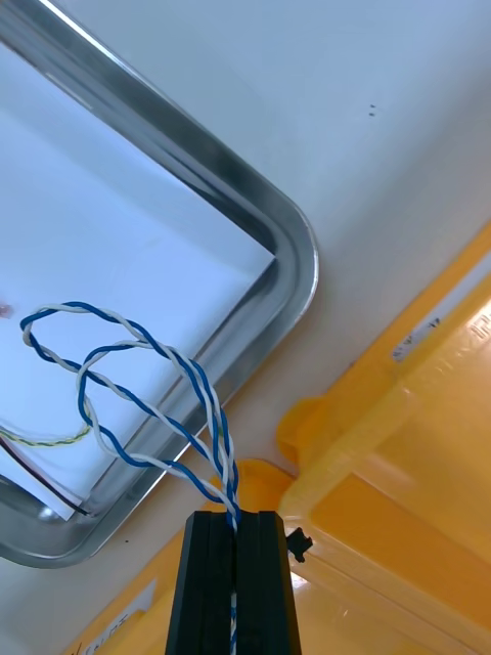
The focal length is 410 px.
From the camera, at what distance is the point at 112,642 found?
0.22 m

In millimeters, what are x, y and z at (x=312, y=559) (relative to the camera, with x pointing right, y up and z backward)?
(37, -115, -198)

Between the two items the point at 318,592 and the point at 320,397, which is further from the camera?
the point at 318,592

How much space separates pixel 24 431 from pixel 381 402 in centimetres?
20.3

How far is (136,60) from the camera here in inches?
7.05

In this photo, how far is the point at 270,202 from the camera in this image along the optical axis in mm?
171

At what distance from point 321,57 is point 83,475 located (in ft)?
0.86

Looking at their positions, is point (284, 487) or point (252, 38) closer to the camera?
point (252, 38)

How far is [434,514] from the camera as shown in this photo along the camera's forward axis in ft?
0.90

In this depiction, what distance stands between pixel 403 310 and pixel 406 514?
0.471 feet

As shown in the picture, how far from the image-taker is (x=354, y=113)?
0.621 feet

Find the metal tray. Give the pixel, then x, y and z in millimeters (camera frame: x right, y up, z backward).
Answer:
(297, 256), at (27, 32, -180)

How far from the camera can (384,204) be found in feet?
0.67

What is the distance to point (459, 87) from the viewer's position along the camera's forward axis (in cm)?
18.7

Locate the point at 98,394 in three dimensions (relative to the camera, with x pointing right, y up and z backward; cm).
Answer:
(-8.0, -3.9, -23.3)

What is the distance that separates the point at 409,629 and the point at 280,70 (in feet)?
0.97

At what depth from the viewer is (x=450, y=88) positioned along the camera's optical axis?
0.19 m

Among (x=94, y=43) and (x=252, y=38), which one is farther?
(x=252, y=38)
